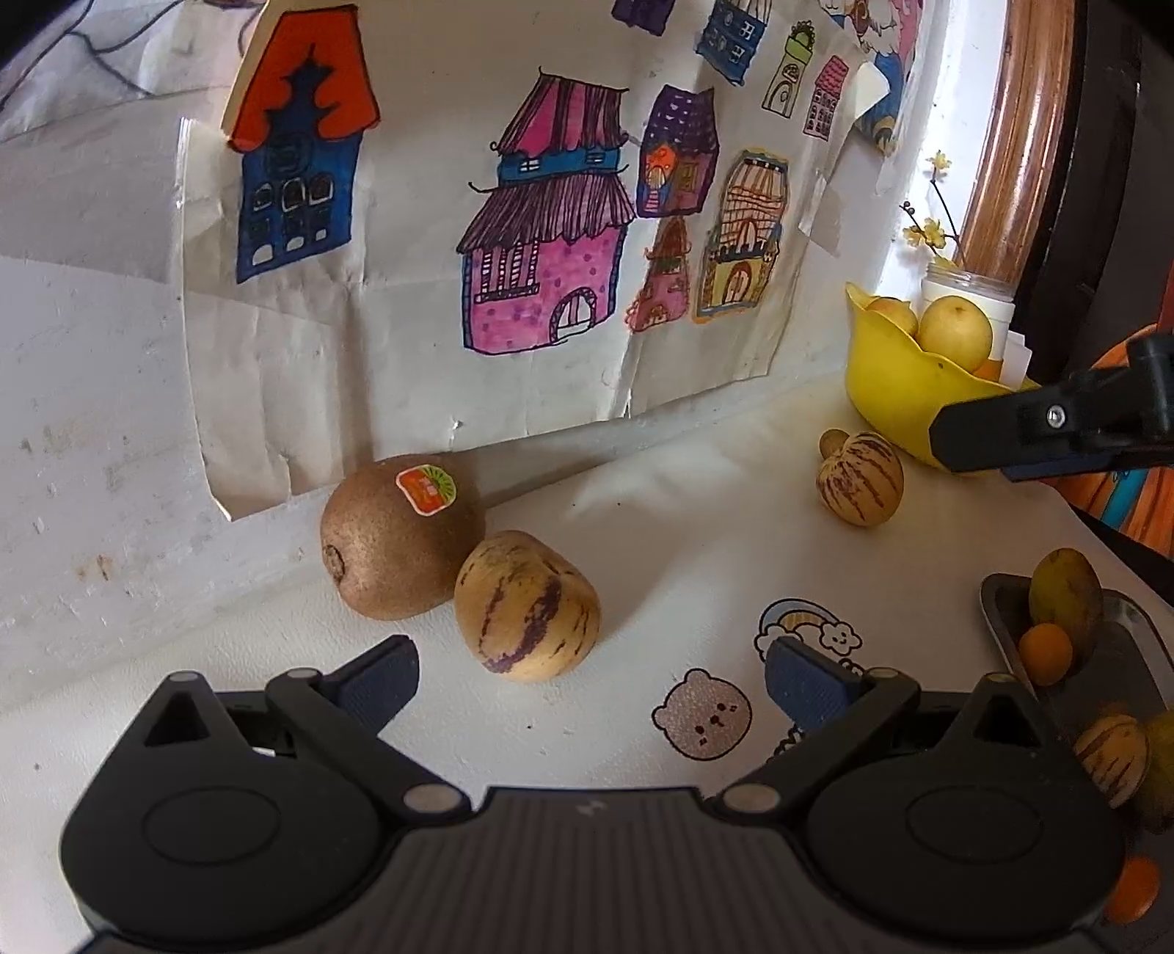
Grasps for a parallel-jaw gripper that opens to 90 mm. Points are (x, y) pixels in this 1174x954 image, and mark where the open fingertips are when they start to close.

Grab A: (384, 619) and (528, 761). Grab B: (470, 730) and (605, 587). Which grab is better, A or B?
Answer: B

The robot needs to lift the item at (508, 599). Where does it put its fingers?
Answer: [[425, 620], [623, 647]]

